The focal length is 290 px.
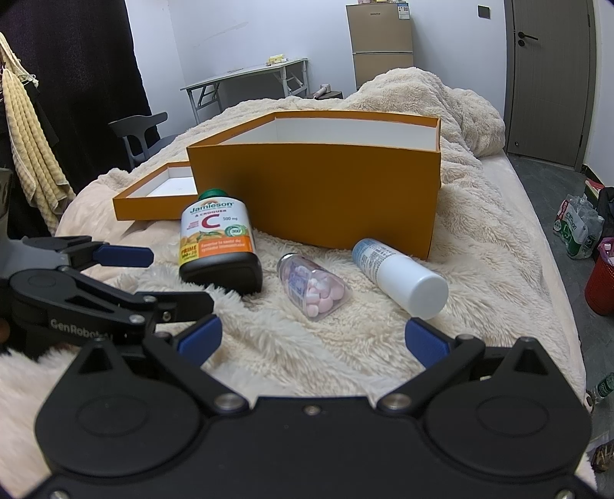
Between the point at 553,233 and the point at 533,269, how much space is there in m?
1.235

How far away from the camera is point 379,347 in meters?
0.191

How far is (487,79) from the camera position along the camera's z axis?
1498 mm

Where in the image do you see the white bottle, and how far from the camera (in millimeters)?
(401, 278), 202 millimeters

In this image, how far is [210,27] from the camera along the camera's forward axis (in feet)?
6.042

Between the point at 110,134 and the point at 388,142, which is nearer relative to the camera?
the point at 388,142

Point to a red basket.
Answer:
[601, 284]

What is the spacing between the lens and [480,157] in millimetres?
772

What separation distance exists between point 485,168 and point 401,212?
0.655 metres

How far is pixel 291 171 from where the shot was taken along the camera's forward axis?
11.30 inches

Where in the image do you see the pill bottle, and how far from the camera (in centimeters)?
[313, 286], 23.0 centimeters

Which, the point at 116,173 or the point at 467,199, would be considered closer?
the point at 467,199

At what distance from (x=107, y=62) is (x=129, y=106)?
44.1 cm

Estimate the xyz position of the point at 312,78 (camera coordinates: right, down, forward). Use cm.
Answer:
(-1.3, -140.5, 196.4)

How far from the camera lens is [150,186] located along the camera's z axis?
22.92 inches

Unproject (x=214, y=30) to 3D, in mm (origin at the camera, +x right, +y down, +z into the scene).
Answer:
(-888, -2004, 1857)

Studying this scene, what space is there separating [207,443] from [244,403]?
0.014 meters

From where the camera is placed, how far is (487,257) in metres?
0.298

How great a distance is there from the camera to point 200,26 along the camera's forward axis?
183.8 centimetres

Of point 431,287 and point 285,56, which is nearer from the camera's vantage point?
point 431,287

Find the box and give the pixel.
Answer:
(319,192)
